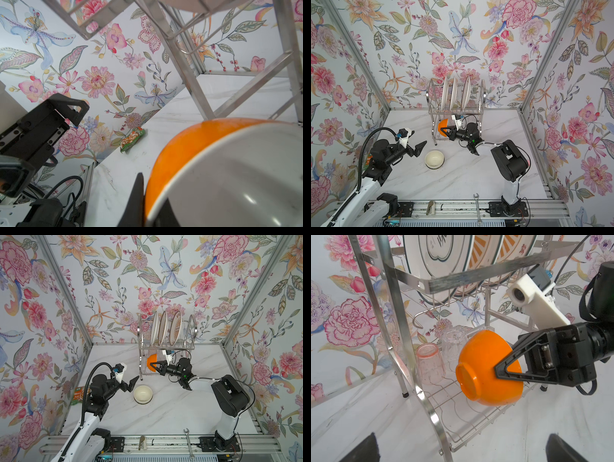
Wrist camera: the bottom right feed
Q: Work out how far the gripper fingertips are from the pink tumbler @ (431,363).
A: 33.2 cm.
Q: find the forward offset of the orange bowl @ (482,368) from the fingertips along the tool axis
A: 12.9 cm.
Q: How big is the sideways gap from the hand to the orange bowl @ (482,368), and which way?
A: Right: 2.9 cm.
